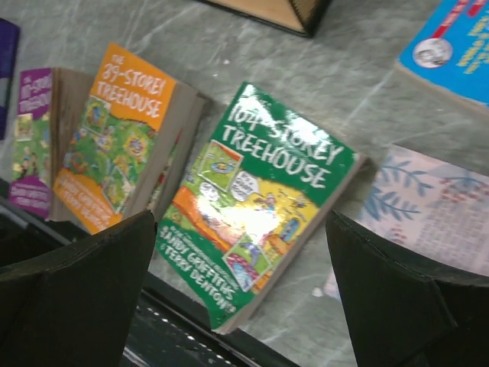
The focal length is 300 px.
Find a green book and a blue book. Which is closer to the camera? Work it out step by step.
Green book: pixel (256, 199), depth ~ 26.8 cm
Blue book: pixel (451, 46), depth ~ 20.5 cm
Comparison: 20.5 < 26.8
Closer: blue book
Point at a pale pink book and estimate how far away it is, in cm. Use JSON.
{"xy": [435, 206], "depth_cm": 21.1}
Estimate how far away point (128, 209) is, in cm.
31.3
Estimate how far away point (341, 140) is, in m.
0.262
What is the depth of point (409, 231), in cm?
21.7
